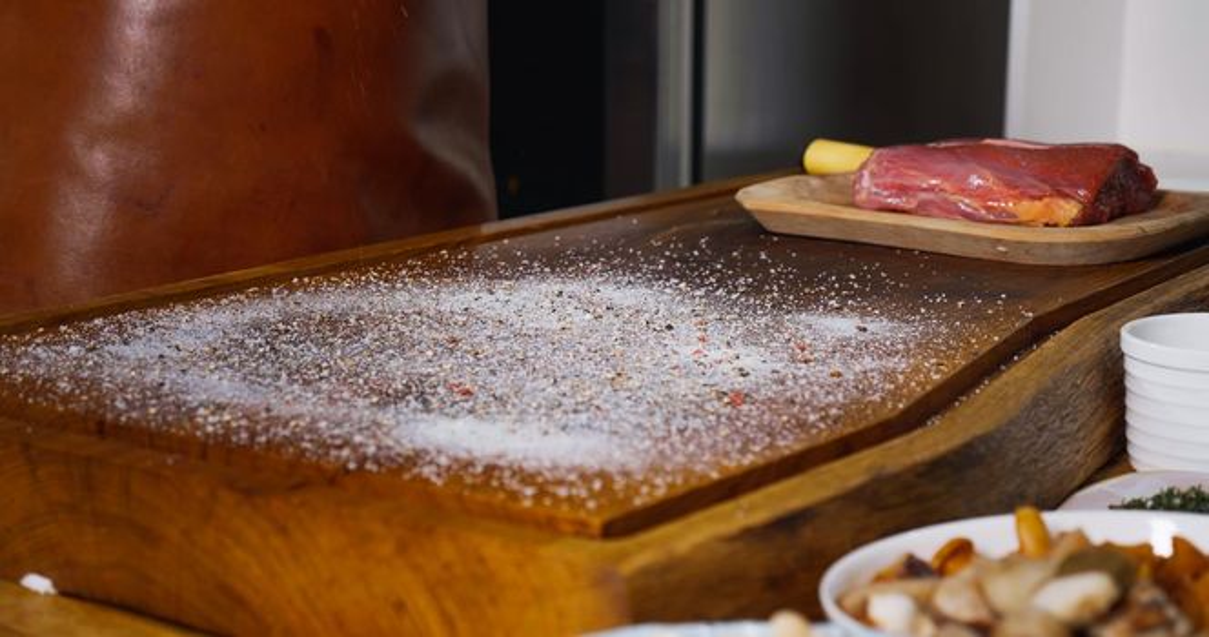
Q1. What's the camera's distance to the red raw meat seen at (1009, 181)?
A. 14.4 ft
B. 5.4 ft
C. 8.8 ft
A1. B. 5.4 ft

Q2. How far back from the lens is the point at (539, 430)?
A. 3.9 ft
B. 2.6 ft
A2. A. 3.9 ft

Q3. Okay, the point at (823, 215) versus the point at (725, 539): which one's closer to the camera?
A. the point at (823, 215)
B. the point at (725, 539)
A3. B. the point at (725, 539)

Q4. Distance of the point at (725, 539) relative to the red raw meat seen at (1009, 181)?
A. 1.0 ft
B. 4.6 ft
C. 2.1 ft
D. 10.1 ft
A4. C. 2.1 ft

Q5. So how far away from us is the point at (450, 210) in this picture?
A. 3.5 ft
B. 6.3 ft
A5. B. 6.3 ft

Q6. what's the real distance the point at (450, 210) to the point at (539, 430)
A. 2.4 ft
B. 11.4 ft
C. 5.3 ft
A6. A. 2.4 ft

